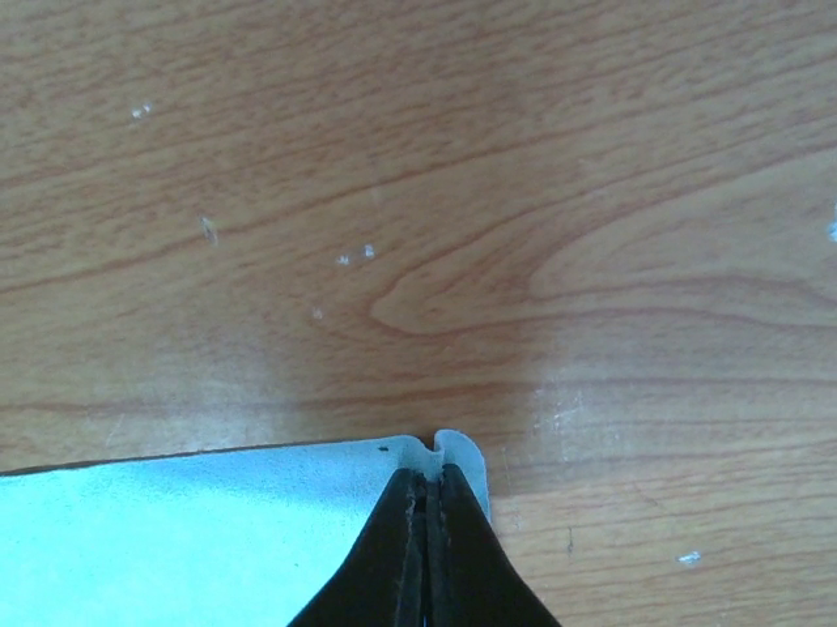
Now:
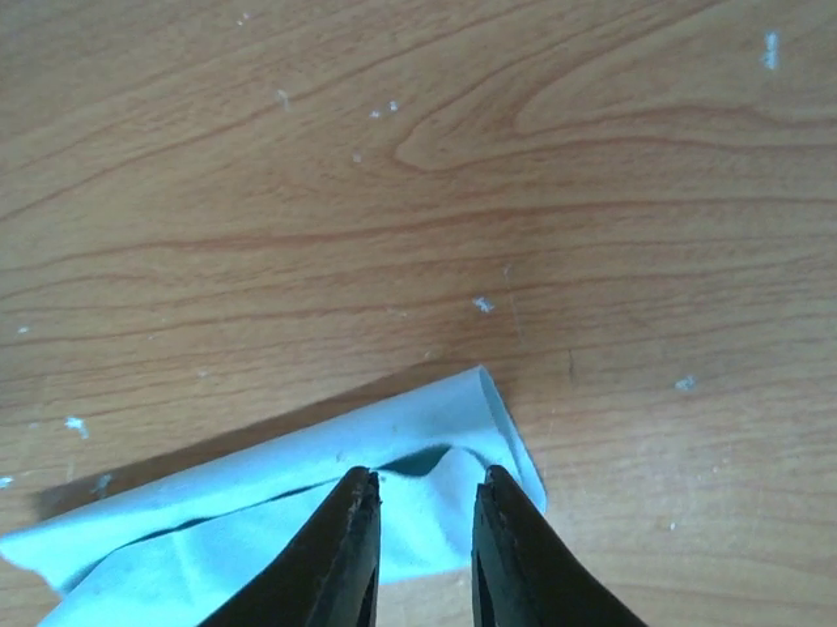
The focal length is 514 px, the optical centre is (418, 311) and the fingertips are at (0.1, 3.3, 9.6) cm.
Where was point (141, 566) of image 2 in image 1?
out of view
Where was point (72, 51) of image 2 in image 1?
out of view
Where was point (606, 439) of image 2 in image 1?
[599, 610]
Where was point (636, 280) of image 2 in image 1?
[652, 459]
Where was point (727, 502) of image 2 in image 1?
out of view
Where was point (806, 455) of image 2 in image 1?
[796, 619]
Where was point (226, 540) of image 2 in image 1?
out of view
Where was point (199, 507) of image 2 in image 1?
out of view
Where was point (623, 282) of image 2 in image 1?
[637, 462]
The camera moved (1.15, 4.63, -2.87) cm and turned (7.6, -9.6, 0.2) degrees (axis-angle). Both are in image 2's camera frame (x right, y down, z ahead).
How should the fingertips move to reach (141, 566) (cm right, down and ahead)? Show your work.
Match in image 1: out of view, so can't triangulate
Estimated depth ≈ 13.1 cm
Right of the camera ≈ -7.2 cm
Down from the camera ≈ 6.6 cm
From the fingertips = (right, down, depth) − fingertips = (-7.2, 6.6, 13.1) − (0.1, 3.3, 9.6) = (-7.3, 3.3, 3.5) cm
Would closing now pinch that exact spot? no
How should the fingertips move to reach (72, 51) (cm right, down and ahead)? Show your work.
Match in image 1: out of view, so can't triangulate
Estimated depth ≈ 12.0 cm
Right of the camera ≈ -8.2 cm
Down from the camera ≈ -6.2 cm
From the fingertips = (right, down, depth) − fingertips = (-8.2, -6.2, 12.0) − (0.1, 3.3, 9.6) = (-8.3, -9.5, 2.4) cm
Would closing now pinch that exact spot? no
